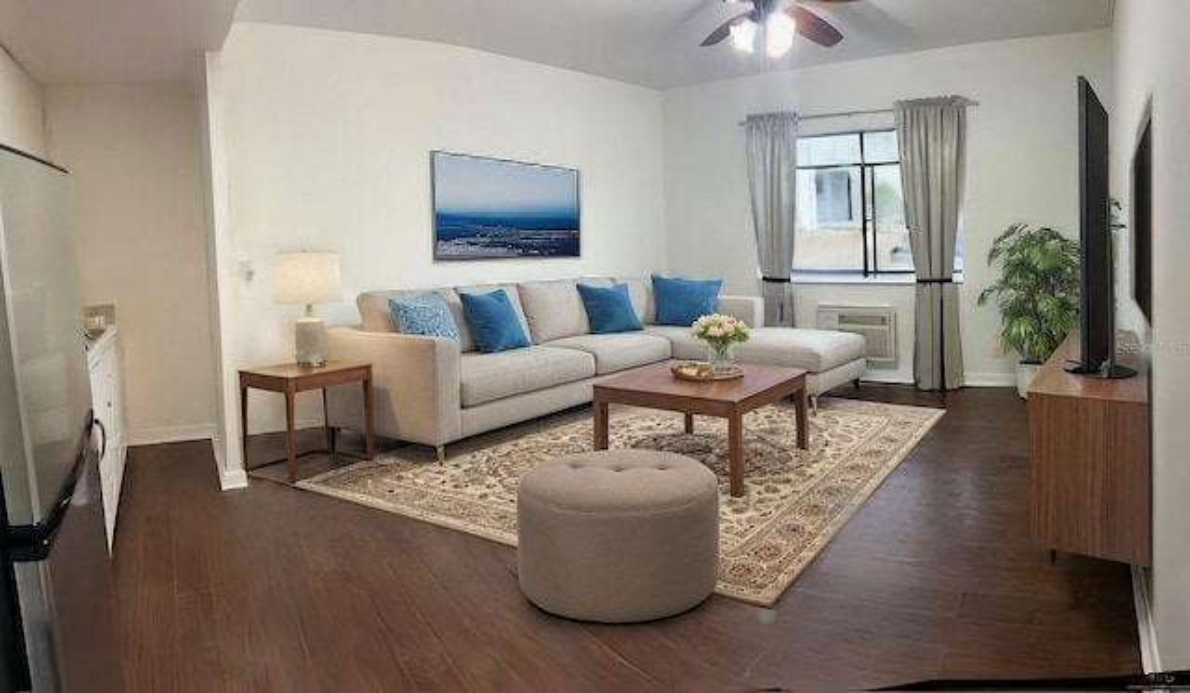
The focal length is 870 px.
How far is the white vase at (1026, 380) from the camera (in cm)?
604.7
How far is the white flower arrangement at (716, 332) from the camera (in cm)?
458.2
